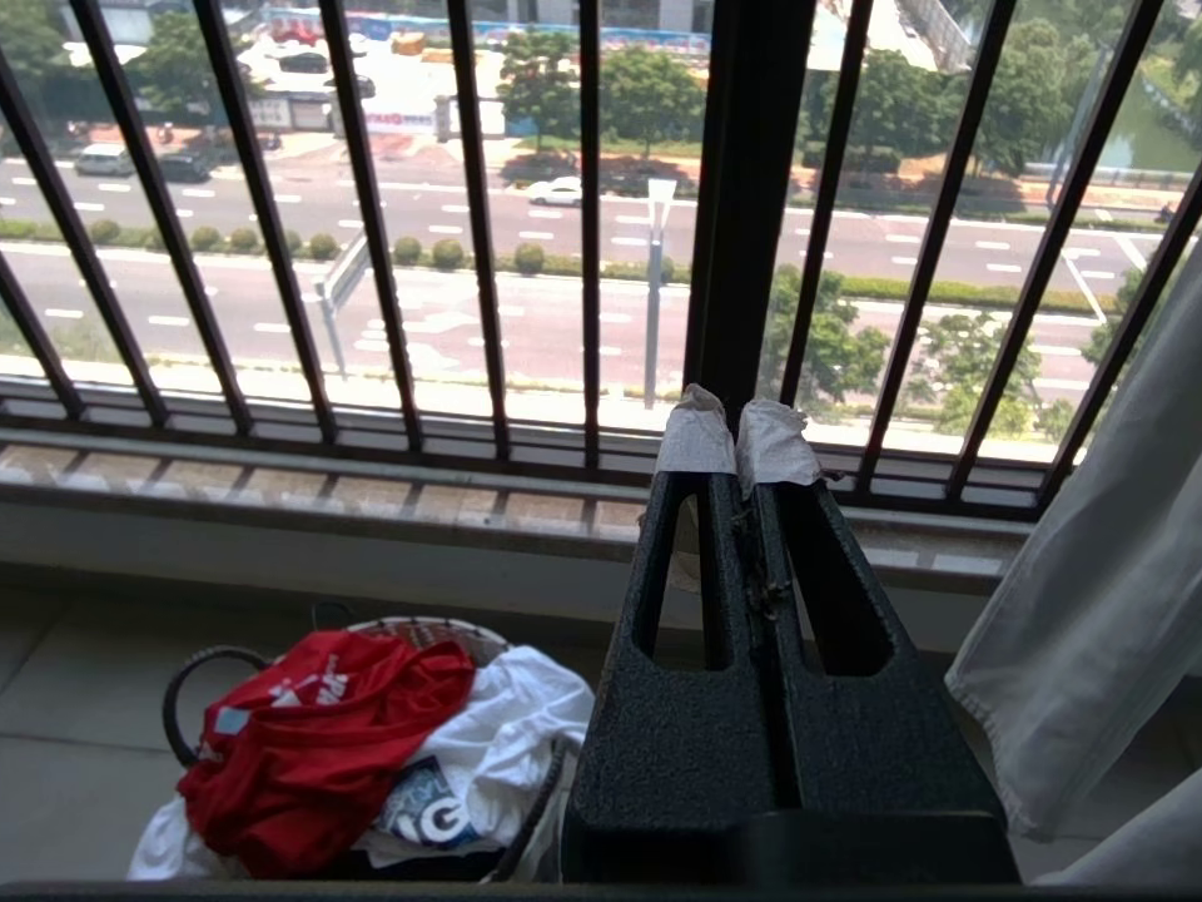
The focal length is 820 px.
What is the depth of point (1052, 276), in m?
0.927
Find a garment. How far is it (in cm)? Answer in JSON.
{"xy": [317, 728], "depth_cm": 75.4}
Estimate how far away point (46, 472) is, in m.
1.161
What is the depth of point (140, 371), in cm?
111.0
